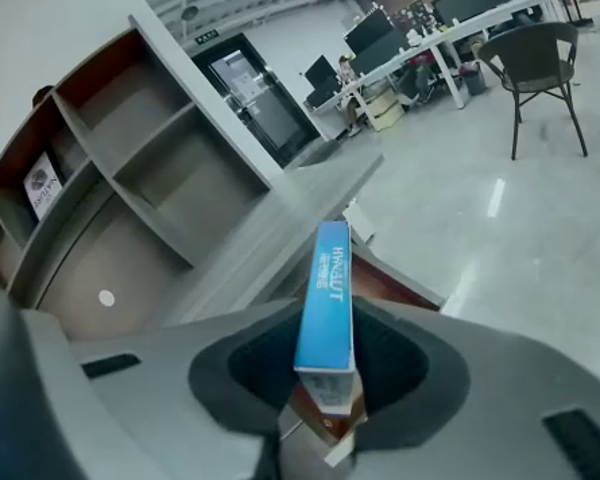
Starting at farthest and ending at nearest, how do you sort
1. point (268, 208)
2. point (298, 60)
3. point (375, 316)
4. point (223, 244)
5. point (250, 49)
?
point (298, 60), point (250, 49), point (223, 244), point (268, 208), point (375, 316)

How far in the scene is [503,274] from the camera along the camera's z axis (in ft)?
1.719

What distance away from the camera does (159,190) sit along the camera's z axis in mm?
502

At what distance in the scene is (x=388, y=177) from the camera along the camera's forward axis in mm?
1503

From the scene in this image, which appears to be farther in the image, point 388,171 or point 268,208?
point 388,171

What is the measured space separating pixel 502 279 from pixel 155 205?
1124 millimetres

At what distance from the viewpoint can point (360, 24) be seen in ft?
4.330

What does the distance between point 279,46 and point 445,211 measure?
3829 mm

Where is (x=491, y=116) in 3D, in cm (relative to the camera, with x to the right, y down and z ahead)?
(145.9, -89.6, 95.3)

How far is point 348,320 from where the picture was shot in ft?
0.280

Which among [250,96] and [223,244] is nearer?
[223,244]

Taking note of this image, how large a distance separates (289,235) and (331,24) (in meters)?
5.005

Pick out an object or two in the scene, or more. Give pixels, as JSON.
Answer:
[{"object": "blue box", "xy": [325, 290]}]

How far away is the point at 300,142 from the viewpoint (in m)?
3.269

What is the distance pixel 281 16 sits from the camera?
2.409 meters

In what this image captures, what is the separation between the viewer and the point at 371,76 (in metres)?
1.710

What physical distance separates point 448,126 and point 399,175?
72.4cm

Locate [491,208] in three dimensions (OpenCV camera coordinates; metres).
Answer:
(0.876, -0.110, 0.687)
